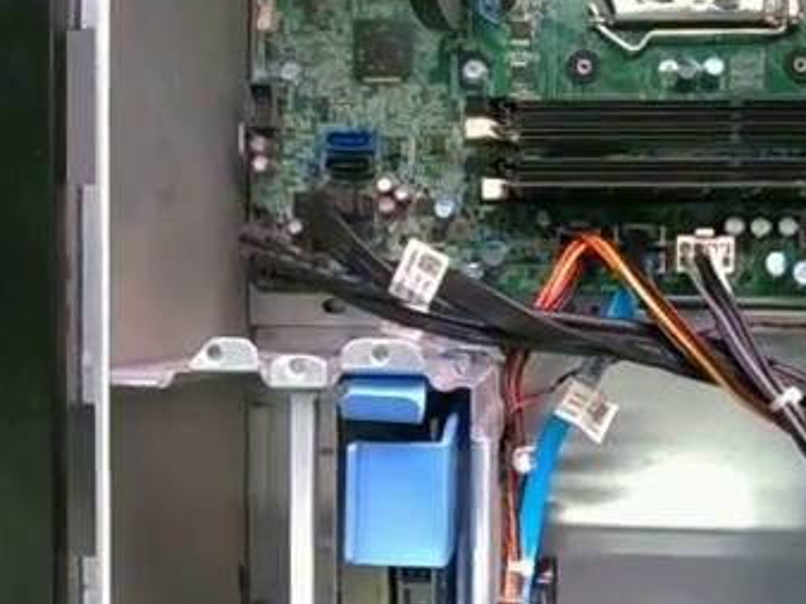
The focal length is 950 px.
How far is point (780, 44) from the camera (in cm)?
32.7
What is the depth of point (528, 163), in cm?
32.4
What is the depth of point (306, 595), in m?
0.204
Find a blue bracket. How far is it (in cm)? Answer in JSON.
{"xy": [404, 438], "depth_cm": 20.2}
